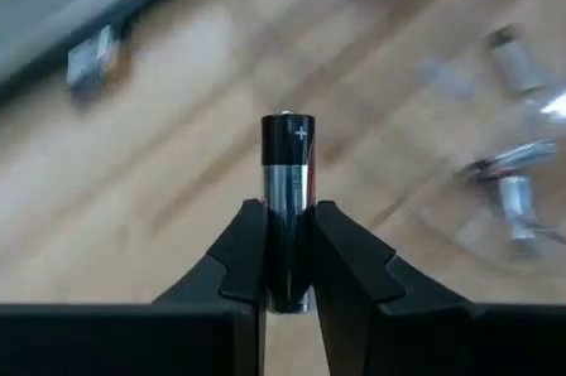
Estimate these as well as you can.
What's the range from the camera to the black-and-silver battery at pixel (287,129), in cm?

9.8

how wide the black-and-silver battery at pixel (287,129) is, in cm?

1.1

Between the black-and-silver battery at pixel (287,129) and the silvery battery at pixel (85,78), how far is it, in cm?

23.4

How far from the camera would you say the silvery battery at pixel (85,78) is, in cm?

28.8

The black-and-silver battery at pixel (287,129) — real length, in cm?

4.7

